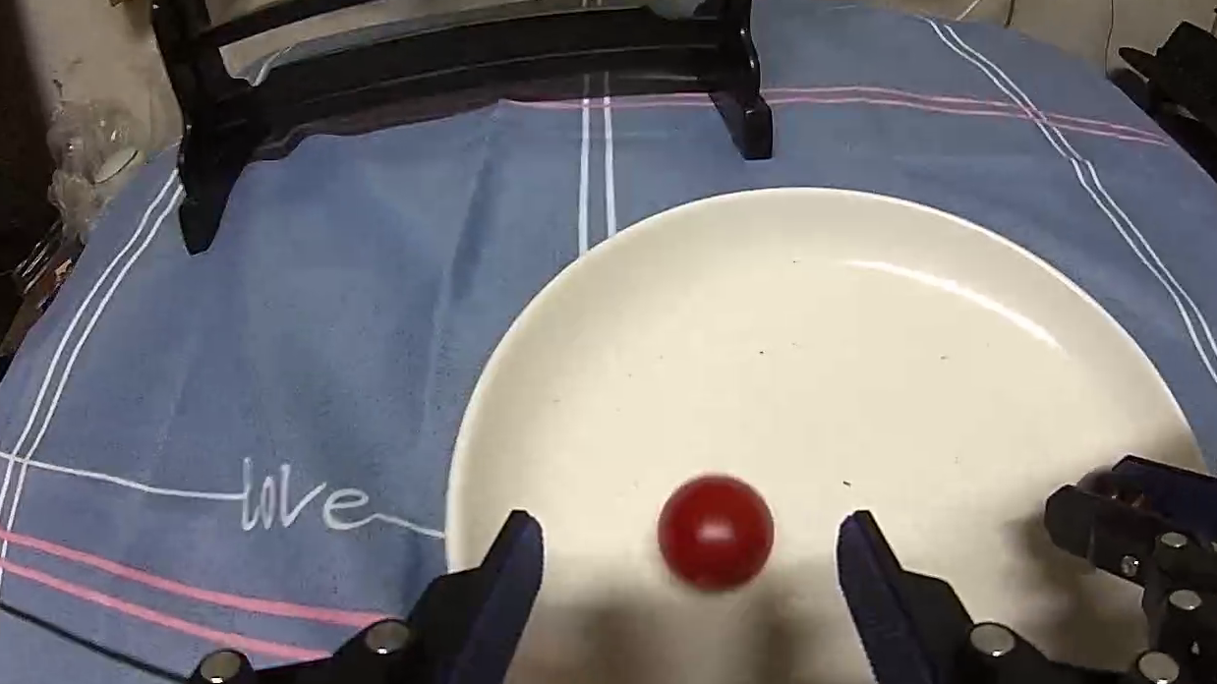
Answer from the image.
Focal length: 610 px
Which side should I shove the white plate at pixel (x=885, y=293) from, left or right, so it slides out of the frame across the closer side edge? left
Suppose the planner flips the frame vertically. Which side, right or left, holds the white plate at pixel (x=885, y=293)? right
